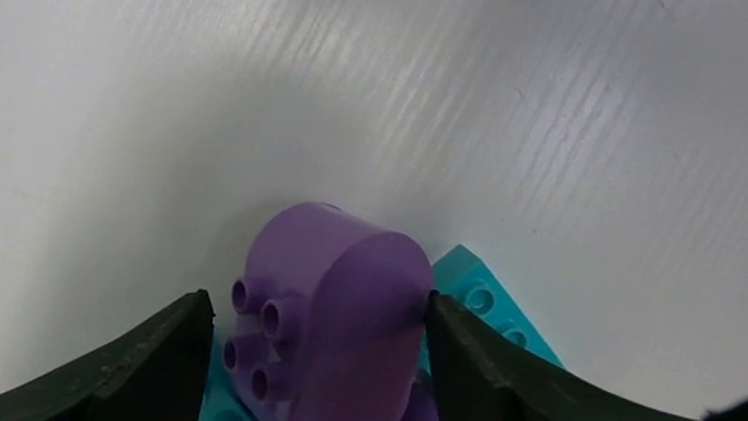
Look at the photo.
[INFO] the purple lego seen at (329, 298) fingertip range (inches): 0.7
